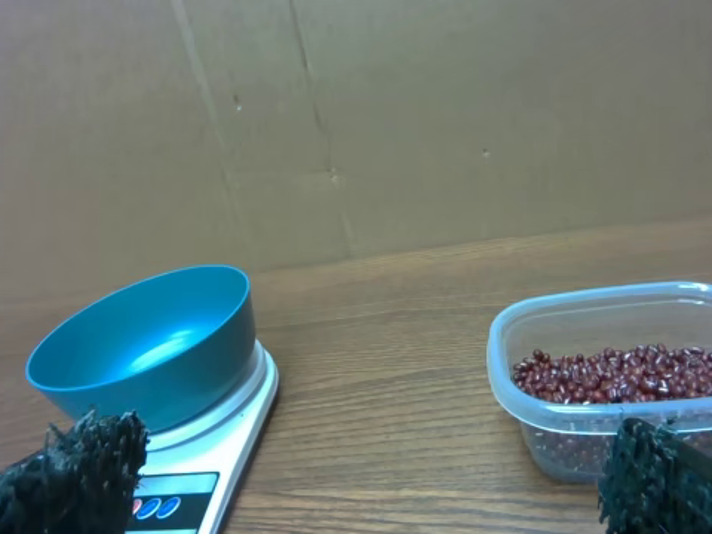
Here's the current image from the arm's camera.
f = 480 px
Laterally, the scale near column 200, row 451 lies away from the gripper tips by 12.9cm to the left.
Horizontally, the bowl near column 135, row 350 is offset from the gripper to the left.
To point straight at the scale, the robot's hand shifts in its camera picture down.
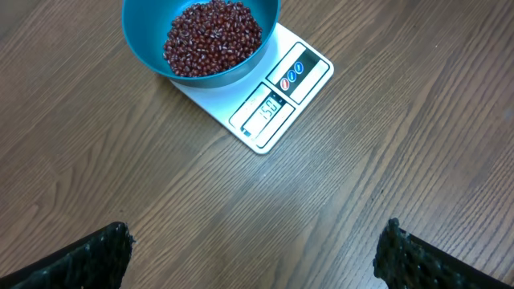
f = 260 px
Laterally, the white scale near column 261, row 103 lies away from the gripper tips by 0.4cm to the right.
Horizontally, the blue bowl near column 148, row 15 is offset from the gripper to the left.
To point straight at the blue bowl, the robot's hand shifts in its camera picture up.
